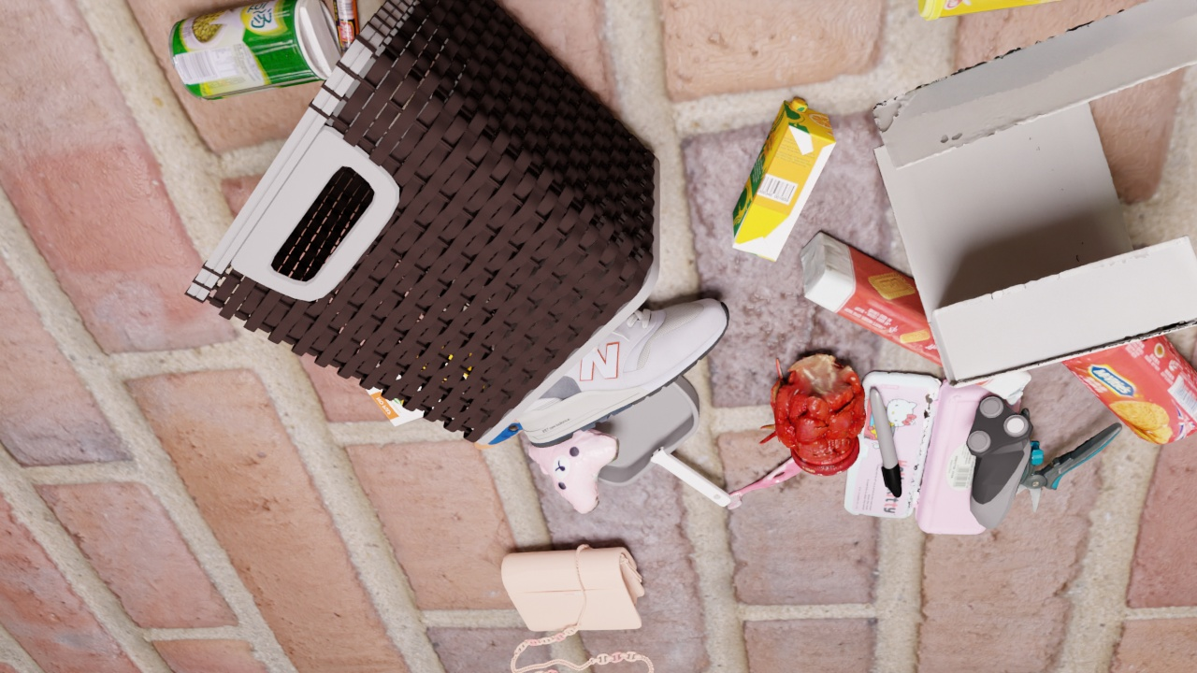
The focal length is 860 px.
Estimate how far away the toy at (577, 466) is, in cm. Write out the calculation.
Edges: (526, 449), (618, 449)
Physical size ≈ 9.8 cm
Size in pixels = 618 − 526 = 92 px
Distance from the camera = focal length × physical size / size in pixels = 860 × 9.8 / 92 = 91.6 cm
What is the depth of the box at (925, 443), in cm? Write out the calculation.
Edges: (862, 382), (1027, 382)
Physical size ≈ 17.3 cm
Size in pixels = 1027 − 862 = 165 px
Distance from the camera = focal length × physical size / size in pixels = 860 × 17.3 / 165 = 90.2 cm
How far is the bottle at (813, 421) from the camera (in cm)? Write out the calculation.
Edges: (816, 353), (816, 474)
Physical size ≈ 12.1 cm
Size in pixels = 474 − 353 = 121 px
Distance from the camera = focal length × physical size / size in pixels = 860 × 12.1 / 121 = 86.0 cm
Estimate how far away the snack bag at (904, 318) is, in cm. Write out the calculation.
Edges: (801, 259), (1031, 377)
Physical size ≈ 23.4 cm
Size in pixels = √((1031 − 801)² + (377 − 259)²) = 259 px
Distance from the camera = focal length × physical size / size in pixels = 860 × 23.4 / 259 = 77.7 cm
